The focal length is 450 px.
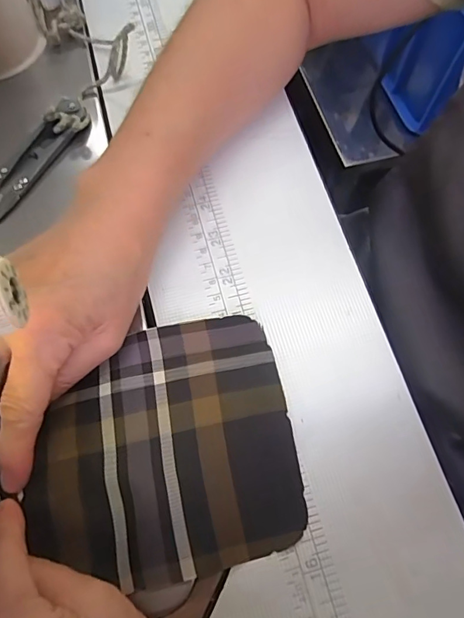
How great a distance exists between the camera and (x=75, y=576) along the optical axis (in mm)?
175

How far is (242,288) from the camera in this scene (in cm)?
25.2

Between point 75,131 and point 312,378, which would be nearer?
point 312,378

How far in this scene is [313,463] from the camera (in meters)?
0.218

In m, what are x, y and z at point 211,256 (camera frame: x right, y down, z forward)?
(-0.012, -0.030, 0.260)

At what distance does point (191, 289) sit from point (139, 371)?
54mm

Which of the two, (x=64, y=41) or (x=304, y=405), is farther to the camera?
(x=64, y=41)

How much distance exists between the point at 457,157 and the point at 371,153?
404 millimetres

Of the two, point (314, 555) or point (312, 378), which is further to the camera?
point (312, 378)

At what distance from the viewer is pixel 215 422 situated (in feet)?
0.734

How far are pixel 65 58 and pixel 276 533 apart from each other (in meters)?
0.323

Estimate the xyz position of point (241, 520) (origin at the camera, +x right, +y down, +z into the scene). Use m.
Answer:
(0.004, 0.099, 0.207)

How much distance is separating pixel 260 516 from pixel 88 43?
31.7cm

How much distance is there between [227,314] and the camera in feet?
0.807

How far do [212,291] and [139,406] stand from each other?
0.074m

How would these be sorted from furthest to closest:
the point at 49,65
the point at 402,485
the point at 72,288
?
the point at 49,65 > the point at 402,485 > the point at 72,288

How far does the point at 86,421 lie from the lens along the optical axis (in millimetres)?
218

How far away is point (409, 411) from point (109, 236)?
17.2 centimetres

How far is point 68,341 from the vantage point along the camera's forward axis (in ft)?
0.630

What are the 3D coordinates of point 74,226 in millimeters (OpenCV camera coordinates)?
(-74, -39, 214)

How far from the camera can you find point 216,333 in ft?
0.789

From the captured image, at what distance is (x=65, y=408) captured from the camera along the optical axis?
0.220 meters

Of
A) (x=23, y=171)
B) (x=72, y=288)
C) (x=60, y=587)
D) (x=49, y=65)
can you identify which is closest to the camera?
(x=60, y=587)
